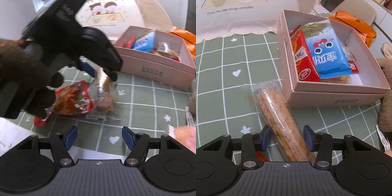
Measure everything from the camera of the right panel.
<question>So how far away from us is the red packet near (303, 61) in this picture? Measure in mm. Use a full sentence.</question>
<answer>The distance from the camera to the red packet near (303, 61) is 177 mm.</answer>
<question>Compute the depth of the green checked tablecloth near (203, 88) in camera coordinates. Measure in mm. Use a full sentence.</question>
<answer>In camera coordinates, the green checked tablecloth near (203, 88) has a depth of 165 mm.</answer>
<question>How far from the camera would you say the blue packet near (329, 58) is? Measure in mm. Use a full sentence.</question>
<answer>The blue packet near (329, 58) lies at roughly 183 mm from the camera.</answer>
<question>Which object has the greater depth, the pink open box near (335, 94) or the orange bag near (357, 25)? Use a full sentence.</question>
<answer>Out of the pink open box near (335, 94) and the orange bag near (357, 25), the one further from the camera is the orange bag.</answer>
<question>What distance is the spot at (255, 90) from the camera at? Measure in mm. Use a full sentence.</question>
<answer>From the lens, the spot at (255, 90) is about 188 mm away.</answer>
<question>Let me know the depth of the spot at (320, 95). Measure in mm. Use a full sentence.</question>
<answer>Relative to the camera, the spot at (320, 95) sits at a depth of 164 mm.</answer>
<question>How far does the camera sit from the spot at (331, 148)? Measure in mm. Use a full sentence.</question>
<answer>The z-distance from the camera to the spot at (331, 148) is 76 mm.</answer>
